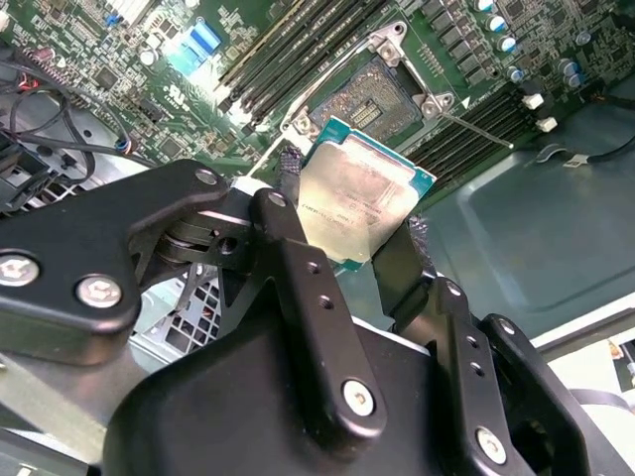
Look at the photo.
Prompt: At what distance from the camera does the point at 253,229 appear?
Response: roughly 4.1 inches

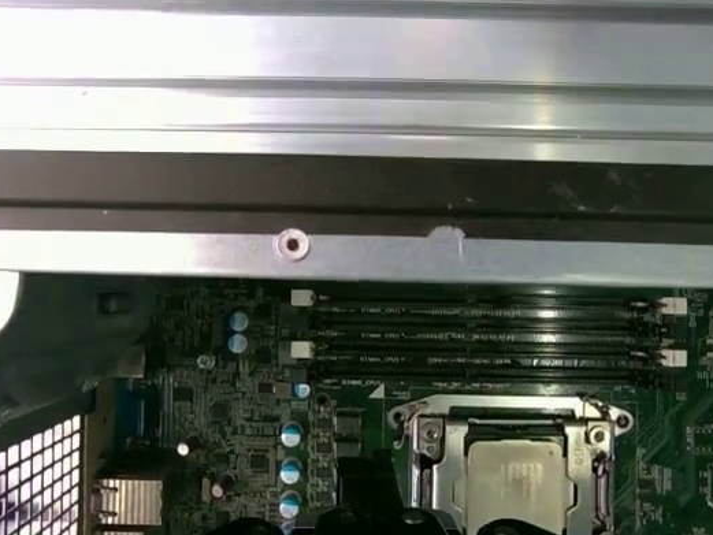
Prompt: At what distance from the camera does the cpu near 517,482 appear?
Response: roughly 8.7 inches

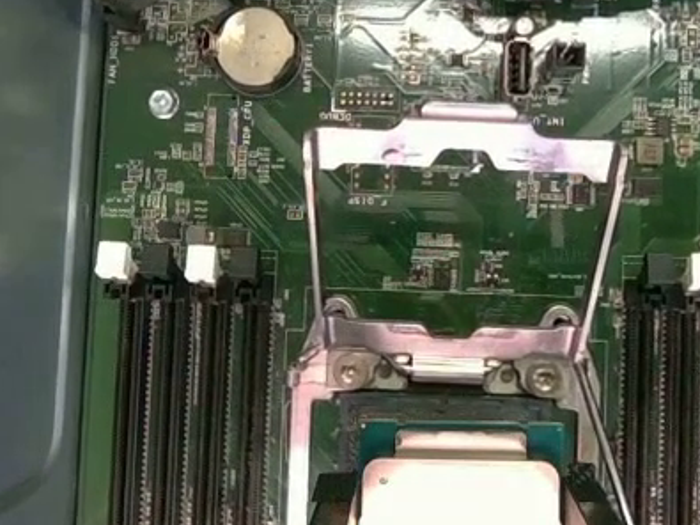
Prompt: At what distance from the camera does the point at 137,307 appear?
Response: roughly 7.0 inches

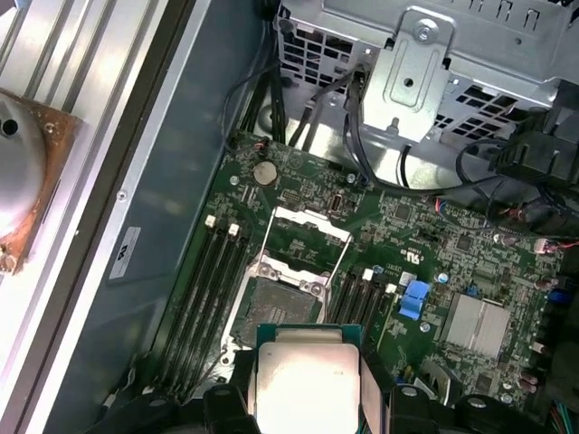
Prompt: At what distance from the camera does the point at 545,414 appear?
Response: roughly 11.0 inches

